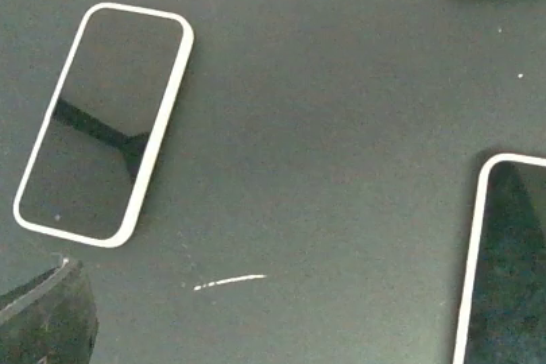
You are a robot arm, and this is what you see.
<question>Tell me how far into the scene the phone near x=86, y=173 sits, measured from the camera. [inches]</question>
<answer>Its depth is about 12.8 inches.</answer>
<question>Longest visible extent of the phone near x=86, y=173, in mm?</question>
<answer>I make the phone near x=86, y=173 about 155 millimetres.</answer>
